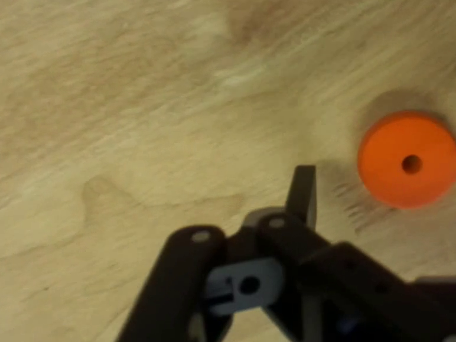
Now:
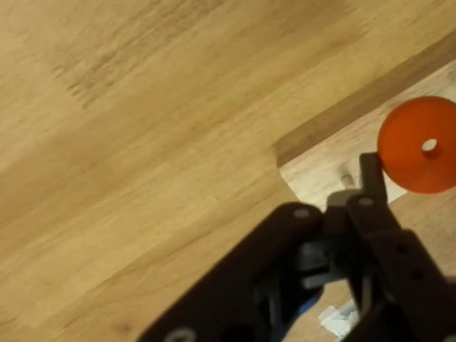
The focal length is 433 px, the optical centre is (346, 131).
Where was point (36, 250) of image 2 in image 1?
out of view
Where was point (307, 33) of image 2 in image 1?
out of view
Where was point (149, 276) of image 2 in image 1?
out of view
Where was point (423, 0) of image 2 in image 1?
out of view
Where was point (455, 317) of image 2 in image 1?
on the gripper
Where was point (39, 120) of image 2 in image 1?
hidden
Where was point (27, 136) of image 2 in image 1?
hidden
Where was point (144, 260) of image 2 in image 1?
out of view
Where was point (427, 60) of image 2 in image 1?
out of view
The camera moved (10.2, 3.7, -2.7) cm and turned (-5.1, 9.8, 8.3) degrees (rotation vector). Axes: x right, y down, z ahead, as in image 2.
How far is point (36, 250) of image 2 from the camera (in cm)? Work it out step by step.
Same point in image 1: out of view, so can't triangulate
Estimated depth ~ 22.5 cm
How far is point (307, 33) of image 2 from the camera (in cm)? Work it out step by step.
Same point in image 1: out of view, so can't triangulate
Estimated depth ~ 21.2 cm
